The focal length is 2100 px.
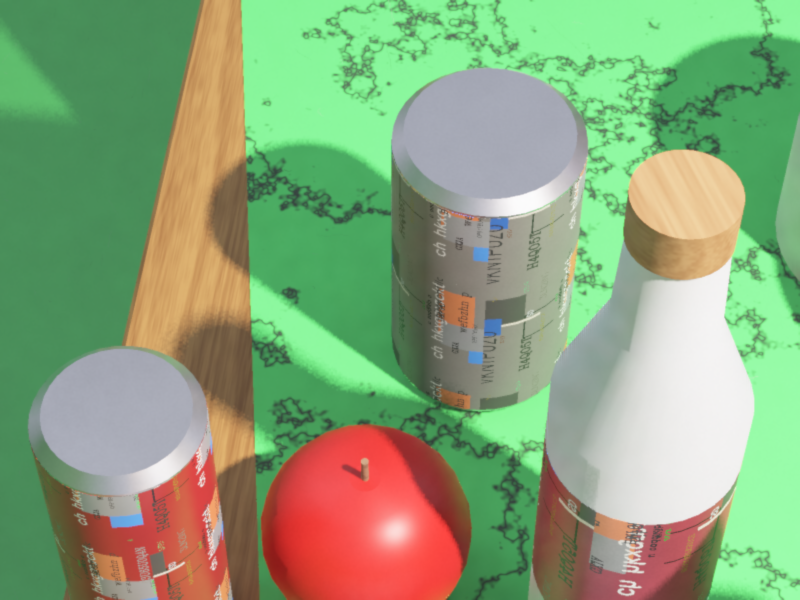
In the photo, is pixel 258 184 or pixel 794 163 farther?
pixel 258 184

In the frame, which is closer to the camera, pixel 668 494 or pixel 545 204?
pixel 668 494

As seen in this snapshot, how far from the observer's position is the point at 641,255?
1.789 ft

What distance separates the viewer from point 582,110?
0.87 meters

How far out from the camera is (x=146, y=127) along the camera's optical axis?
166.7 centimetres

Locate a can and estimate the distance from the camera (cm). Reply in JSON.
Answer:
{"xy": [484, 235], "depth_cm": 68.9}

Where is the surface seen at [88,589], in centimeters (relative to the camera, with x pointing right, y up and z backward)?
(-9.8, -9.1, -65.8)

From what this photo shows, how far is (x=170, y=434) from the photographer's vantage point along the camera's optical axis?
0.61 meters

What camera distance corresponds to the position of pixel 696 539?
63.1cm

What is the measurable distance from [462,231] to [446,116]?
1.62 inches

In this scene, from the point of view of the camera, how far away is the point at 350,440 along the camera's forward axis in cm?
69.6

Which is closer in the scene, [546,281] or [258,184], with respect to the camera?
[546,281]

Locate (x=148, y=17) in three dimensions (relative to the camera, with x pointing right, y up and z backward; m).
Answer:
(-0.209, 0.234, -1.739)

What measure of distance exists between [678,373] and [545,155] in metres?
0.14

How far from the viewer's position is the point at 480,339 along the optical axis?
736 mm

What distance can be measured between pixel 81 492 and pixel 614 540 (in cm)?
15.8

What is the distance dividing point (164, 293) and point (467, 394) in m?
0.13

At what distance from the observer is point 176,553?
641 millimetres
